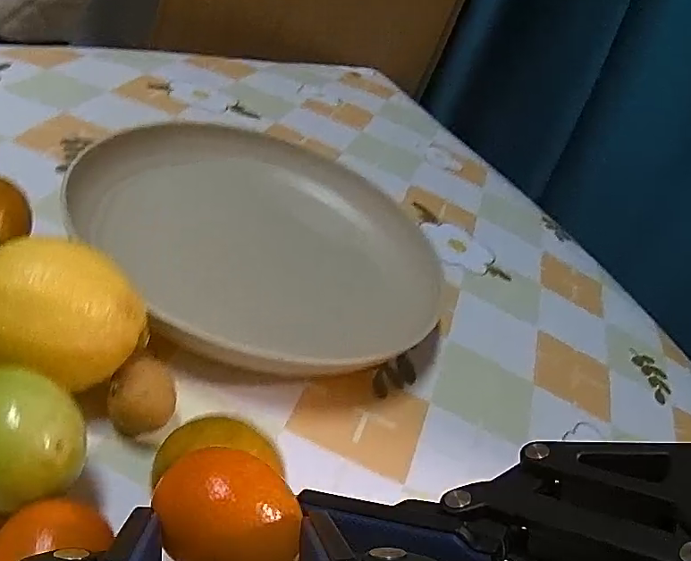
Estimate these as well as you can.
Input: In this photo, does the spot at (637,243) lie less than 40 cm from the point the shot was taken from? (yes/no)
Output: No.
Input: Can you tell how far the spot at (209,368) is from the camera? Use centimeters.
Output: The camera is 27.2 cm from the spot at (209,368).
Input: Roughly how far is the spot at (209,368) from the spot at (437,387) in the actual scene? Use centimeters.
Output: Roughly 11.4 cm.
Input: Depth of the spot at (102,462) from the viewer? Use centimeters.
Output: Its depth is about 21.6 cm.
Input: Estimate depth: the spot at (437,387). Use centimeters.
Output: Looks like 32.1 cm.
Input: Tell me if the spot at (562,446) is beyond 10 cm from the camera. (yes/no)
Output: Yes.
